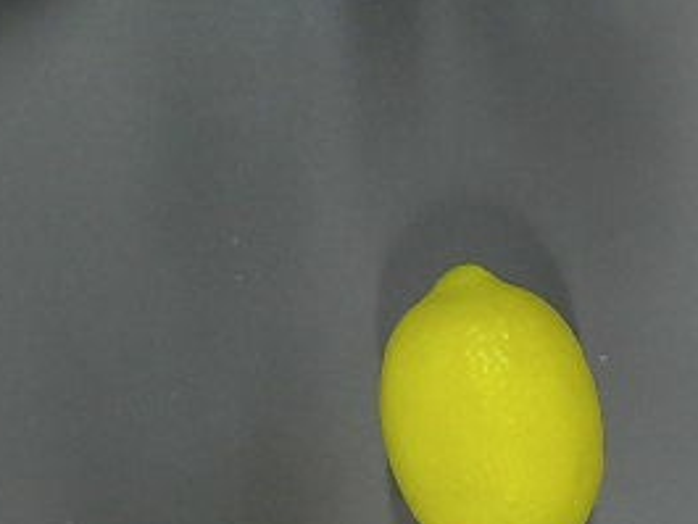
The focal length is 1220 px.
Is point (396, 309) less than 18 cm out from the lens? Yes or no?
No.
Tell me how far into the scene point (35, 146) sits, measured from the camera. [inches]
16.2 in.
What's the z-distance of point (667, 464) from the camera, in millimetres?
385 mm.
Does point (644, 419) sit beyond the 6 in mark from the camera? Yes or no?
Yes.
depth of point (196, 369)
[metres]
0.399 m.
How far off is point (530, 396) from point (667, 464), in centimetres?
7.8 cm.
